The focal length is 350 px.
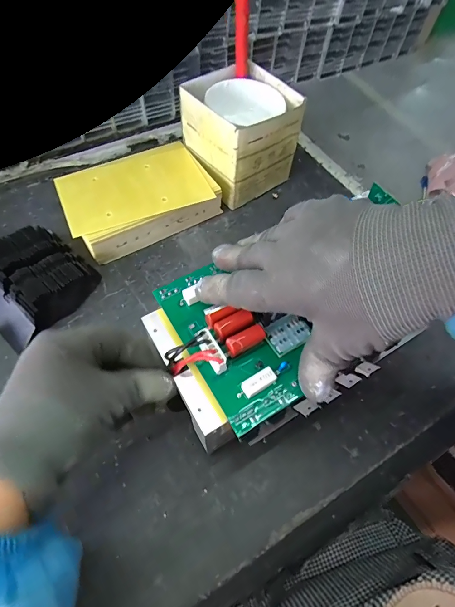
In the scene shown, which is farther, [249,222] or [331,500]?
[249,222]

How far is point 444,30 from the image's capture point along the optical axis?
3.207 ft

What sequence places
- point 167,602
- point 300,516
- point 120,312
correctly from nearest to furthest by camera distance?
point 167,602
point 300,516
point 120,312

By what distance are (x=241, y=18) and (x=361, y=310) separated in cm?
39.2

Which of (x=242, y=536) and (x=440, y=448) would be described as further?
(x=440, y=448)

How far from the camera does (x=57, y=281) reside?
35.4 cm

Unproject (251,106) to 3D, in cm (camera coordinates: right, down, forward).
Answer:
(3.1, -25.8, 46.4)

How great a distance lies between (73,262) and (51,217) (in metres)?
0.108

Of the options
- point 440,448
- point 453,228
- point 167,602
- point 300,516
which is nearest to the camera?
point 453,228

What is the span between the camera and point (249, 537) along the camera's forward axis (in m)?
0.272

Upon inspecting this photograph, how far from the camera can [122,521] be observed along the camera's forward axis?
27.4 centimetres

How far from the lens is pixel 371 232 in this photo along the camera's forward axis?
0.603ft

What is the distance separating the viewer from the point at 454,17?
93.9cm

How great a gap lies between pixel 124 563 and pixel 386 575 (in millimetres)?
262

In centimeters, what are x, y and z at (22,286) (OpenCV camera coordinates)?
(-20.2, -1.6, 34.8)

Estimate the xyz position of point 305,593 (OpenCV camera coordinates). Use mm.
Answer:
(82, 304, 371)

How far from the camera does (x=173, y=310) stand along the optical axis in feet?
0.884

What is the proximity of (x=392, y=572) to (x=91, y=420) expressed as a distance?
34.5 centimetres

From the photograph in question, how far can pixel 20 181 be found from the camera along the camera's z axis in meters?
0.474

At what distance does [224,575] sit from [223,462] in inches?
3.01

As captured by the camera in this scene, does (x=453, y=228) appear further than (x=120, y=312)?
No

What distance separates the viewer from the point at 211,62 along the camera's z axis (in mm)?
551

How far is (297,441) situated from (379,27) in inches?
31.09
